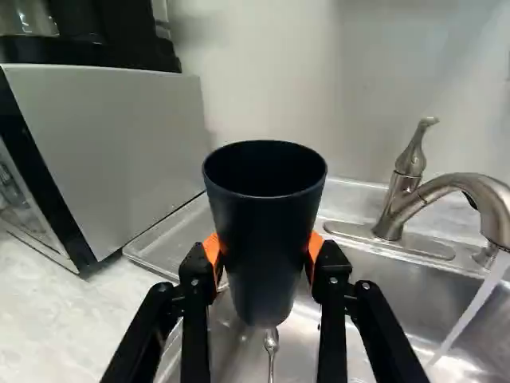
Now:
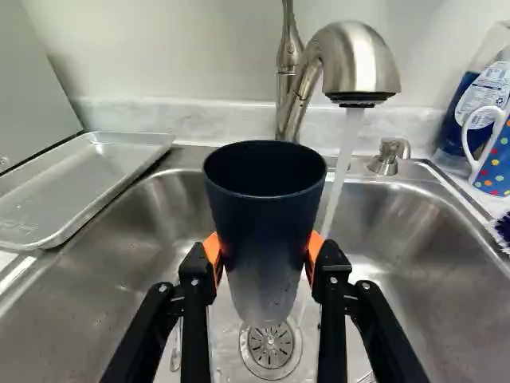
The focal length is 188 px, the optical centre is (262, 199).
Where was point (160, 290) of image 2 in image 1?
on the gripper
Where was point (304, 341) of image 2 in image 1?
out of view
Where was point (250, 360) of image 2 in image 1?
out of view
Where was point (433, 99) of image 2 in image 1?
out of view
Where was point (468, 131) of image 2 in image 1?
out of view
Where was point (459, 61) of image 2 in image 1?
out of view
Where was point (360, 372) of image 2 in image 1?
out of view
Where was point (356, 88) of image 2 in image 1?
out of view
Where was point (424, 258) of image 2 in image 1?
out of view
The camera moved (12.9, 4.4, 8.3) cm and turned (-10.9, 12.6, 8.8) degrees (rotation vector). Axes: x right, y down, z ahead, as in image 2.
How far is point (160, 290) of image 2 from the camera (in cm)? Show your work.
Same point in image 1: it moves with the camera, so can't triangulate
Depth by eye ≈ 11.5 cm
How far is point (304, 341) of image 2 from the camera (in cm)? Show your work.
Same point in image 1: out of view, so can't triangulate
Depth by eye ≈ 31.8 cm
